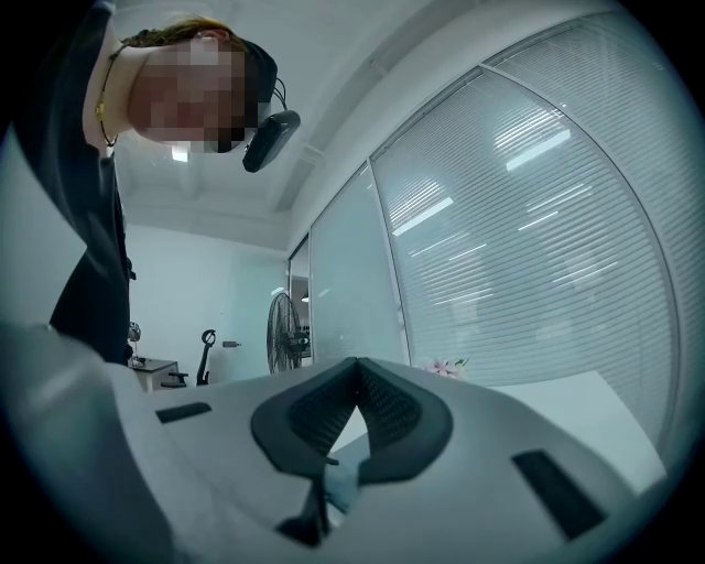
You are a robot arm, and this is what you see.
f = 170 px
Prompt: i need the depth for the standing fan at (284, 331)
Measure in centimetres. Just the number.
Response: 113.3

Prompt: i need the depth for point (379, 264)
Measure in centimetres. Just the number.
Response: 96.3

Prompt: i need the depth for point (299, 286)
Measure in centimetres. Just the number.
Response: 230.4

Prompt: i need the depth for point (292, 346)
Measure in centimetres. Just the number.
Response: 111.0

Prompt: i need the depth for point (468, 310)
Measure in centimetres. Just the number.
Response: 55.1

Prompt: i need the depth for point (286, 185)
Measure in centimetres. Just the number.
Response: 236.9

